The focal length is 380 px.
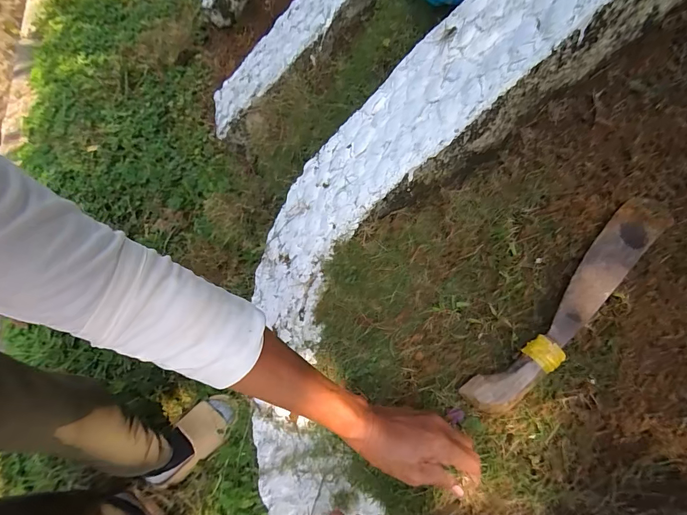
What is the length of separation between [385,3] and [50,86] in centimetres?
183.7

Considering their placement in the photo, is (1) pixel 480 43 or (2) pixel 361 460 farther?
(1) pixel 480 43

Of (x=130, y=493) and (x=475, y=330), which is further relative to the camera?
(x=130, y=493)

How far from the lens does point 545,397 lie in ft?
1.349

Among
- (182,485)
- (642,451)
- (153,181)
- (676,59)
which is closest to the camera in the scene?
(642,451)

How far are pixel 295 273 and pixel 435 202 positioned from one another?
0.777 ft

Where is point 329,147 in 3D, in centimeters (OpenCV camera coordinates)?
(-2.1, -17.6, 60.6)

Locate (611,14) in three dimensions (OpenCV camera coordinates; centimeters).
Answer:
(29.6, -26.9, 41.5)

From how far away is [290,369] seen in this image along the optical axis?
12.84 inches

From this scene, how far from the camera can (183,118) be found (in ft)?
4.424

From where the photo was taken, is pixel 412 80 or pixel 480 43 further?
pixel 412 80

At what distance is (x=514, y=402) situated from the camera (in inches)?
16.00

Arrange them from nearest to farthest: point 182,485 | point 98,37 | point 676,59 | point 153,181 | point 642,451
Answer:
point 642,451
point 676,59
point 182,485
point 153,181
point 98,37

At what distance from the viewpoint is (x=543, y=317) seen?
455 mm

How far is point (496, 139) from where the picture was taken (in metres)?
0.515

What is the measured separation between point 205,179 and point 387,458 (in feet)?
3.240

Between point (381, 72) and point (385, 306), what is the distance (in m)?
0.431

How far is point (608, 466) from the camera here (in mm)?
366

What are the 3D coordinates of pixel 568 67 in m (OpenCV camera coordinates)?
(0.273, -0.231, 0.456)

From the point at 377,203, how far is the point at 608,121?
32.1 cm

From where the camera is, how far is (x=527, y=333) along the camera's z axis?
445 mm

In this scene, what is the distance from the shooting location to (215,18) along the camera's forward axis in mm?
1292

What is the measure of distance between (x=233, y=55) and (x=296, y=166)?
737mm
